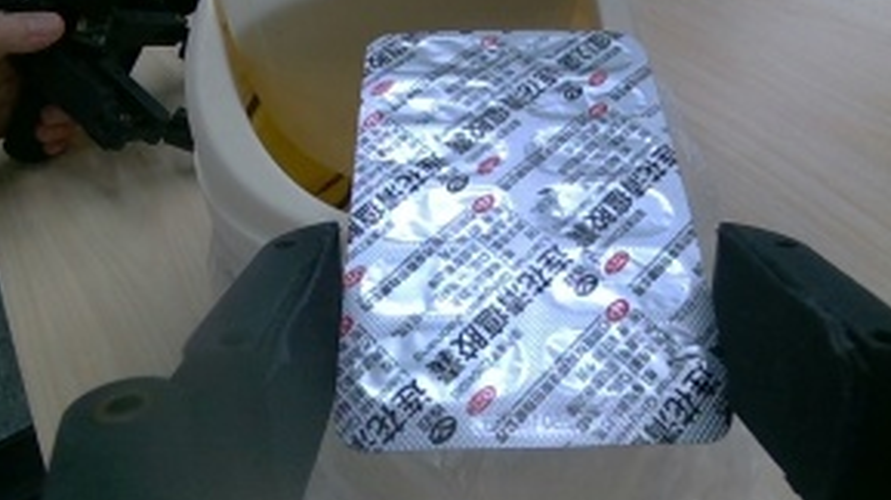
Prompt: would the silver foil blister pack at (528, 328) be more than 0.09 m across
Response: no

